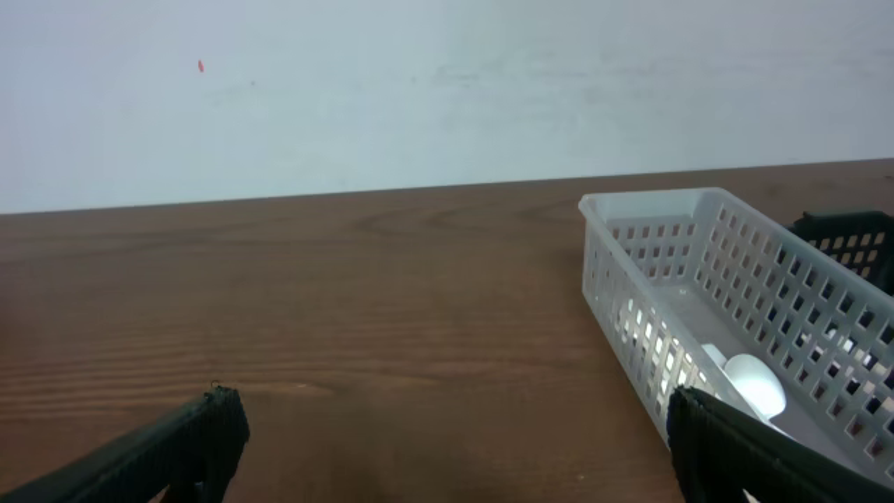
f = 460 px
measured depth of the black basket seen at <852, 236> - 35.6cm.
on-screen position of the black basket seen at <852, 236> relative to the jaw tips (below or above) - Above.
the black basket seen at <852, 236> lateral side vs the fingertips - Right.
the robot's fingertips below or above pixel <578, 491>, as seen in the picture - Above.
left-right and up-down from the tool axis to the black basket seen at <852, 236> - Right: 31.9cm / down: 7.3cm.
